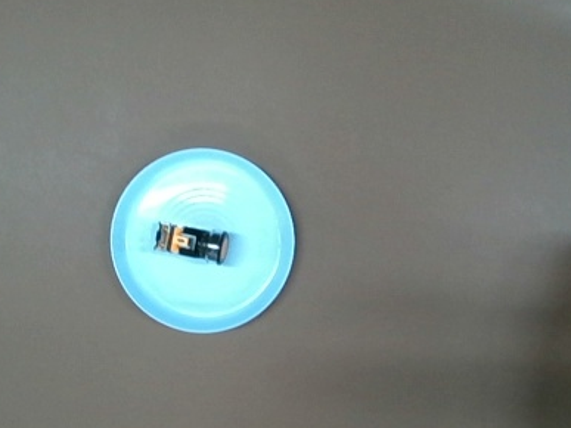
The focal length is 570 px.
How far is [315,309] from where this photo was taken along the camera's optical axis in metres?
0.59

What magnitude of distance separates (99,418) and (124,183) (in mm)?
250

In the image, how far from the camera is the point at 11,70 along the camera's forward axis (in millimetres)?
603

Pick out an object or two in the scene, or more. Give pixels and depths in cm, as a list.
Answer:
- blue plate [254, 279]: 58.9 cm

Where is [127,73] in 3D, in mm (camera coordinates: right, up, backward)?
(-162, 143, -604)

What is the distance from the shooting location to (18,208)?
1.963ft

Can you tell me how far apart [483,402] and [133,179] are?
0.44m

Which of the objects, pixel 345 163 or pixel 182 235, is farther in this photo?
pixel 345 163

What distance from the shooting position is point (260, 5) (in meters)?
0.61

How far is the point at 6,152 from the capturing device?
60.0 centimetres

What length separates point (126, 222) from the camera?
59.0cm

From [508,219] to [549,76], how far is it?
15.3 centimetres

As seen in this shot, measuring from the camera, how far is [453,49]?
1.984 ft

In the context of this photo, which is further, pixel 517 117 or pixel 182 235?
pixel 517 117

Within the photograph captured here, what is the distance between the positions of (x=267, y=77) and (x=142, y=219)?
0.638ft

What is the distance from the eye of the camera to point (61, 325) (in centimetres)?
59.4

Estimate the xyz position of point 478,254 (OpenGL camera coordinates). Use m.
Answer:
(0.203, -0.043, -0.598)
